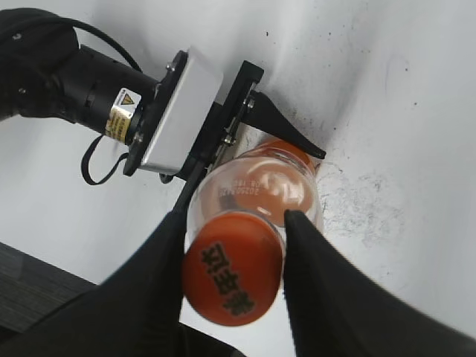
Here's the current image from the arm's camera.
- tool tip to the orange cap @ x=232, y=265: 19 mm
